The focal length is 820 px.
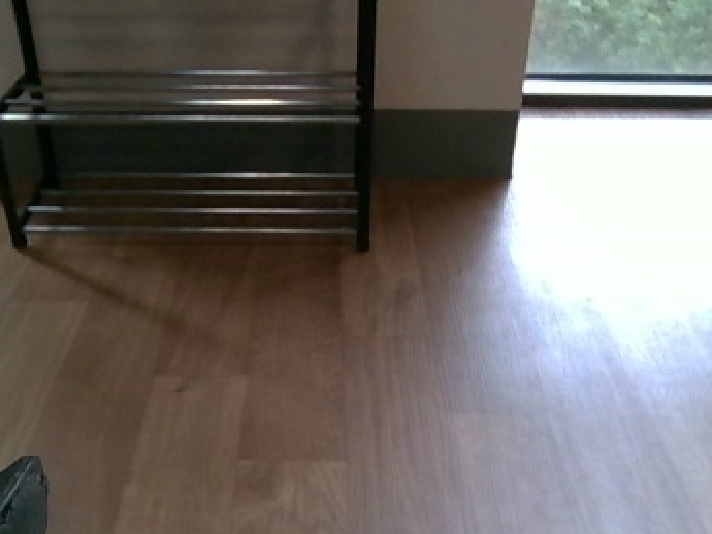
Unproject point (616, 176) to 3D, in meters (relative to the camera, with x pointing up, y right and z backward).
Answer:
(0.157, 0.450, -1.452)

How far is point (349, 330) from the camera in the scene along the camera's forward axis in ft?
3.357

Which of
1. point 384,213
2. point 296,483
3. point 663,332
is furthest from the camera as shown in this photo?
point 384,213

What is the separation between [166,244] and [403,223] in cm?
36.1

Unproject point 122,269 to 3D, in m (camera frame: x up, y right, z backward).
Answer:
(-0.003, -0.324, -1.128)

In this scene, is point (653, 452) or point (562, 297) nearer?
point (653, 452)

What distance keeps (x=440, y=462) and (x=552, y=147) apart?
88.5 cm

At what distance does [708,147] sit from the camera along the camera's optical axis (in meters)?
1.573

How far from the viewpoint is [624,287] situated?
113.4 centimetres

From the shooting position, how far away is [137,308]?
3.428 feet

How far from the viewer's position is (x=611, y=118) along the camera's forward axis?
1693 millimetres

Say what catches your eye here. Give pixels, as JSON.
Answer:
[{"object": "shoe rack", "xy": [180, 27]}, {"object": "grey skirting", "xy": [446, 139]}]

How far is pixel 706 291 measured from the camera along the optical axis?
1.128m

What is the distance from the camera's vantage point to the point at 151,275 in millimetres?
1115

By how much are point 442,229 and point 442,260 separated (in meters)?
0.094

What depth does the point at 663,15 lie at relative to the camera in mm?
1632

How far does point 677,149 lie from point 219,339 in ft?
3.275

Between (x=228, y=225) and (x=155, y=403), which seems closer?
(x=155, y=403)
